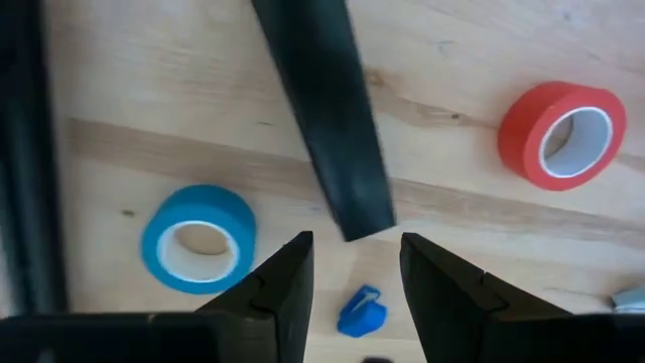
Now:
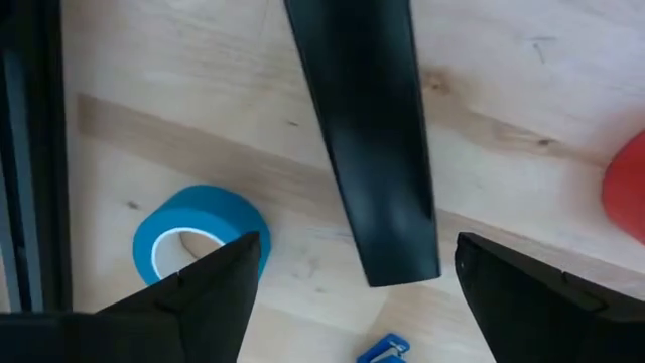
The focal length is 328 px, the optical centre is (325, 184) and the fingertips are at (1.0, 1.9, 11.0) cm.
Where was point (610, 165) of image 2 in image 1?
[500, 128]
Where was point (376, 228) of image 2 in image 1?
[342, 200]
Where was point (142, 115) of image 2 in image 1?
[130, 131]
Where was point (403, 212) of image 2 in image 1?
[364, 184]
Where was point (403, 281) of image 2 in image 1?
[369, 233]
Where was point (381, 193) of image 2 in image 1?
[347, 172]
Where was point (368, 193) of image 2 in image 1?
[337, 173]
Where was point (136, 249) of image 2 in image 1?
[144, 248]
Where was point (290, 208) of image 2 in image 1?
[270, 193]
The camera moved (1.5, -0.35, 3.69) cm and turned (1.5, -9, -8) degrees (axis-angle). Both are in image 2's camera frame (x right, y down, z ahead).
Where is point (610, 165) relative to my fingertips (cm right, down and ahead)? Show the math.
Match in image 1: (500, 128)
Lens distortion: small
With the camera's turn undone = (500, 128) rotated by (-1.5, 9, 8) degrees = (578, 163)
Disparity in x = 578 - 610 = -32 px
Pixels from centre = 578 - 325 = 253 px
Depth = (focal length × move right - pixels from centre × move ahead) / disparity = (328 × 1.5 - 253 × 3.69) / (-32) = (492 - 933.57) / (-32) = -441.57 / (-32) = 13.8 cm
Right of the camera ≈ 12.2 cm
Down from the camera ≈ -0.8 cm
Offset = (right, down, depth) - fingertips = (12.2, -0.8, 13.8) - (1.0, 1.9, 11.0) = (11.2, -2.7, 2.8) cm
Between the fingers? no
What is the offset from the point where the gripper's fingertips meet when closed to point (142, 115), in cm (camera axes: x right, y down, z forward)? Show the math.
Match in image 1: (130, 131)
Lens distortion: small
With the camera's turn undone = (130, 131) rotated by (-1.5, 9, 8) degrees = (203, 122)
Disparity in x = 203 - 142 = 61 px
Pixels from centre = 203 - 325 = -122 px
Depth = (focal length × move right - pixels from centre × move ahead) / disparity = (328 × 1.5 - (-122) × 3.69) / 61 = (492 - (-450.18)) / 61 = 942.18 / 61 = 15.4 cm
Right of the camera = (x - centre x) × depth / focal length = (142 - 325) × 15.4 / 328 = -8.6 cm
Down from the camera = (y - centre y) × depth / focal length = (115 - 184) × 15.4 / 328 = -3.2 cm
Offset = (right, down, depth) - fingertips = (-8.6, -3.2, 15.4) - (1.0, 1.9, 11.0) = (-9.6, -5.1, 4.4) cm
Between the fingers? no
